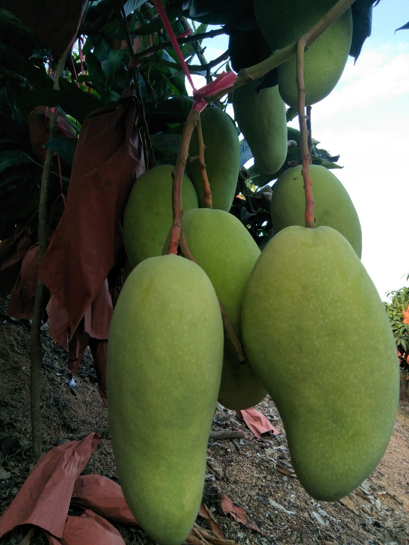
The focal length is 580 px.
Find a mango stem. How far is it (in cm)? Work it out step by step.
Pixel: (178, 219)
Edges: (189, 112), (241, 363)
Apparent size = √((241 − 189)² + (363 − 112)²) = 256 px
True size ≈ 18.3 cm
Depth = focal length × true size ÷ apparent size = 580 × 18.3 ÷ 256 = 41.5 cm
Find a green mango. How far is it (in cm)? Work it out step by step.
Pixel: (322, 357)
Edges: (296, 226), (350, 490)
Apparent size = √((350 − 296)² + (490 − 226)²) = 269 px
True size ≈ 17.5 cm
Depth = focal length × true size ÷ apparent size = 580 × 17.5 ÷ 269 = 37.7 cm
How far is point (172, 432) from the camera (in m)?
0.372
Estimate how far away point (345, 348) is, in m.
0.369
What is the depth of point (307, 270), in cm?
38.2
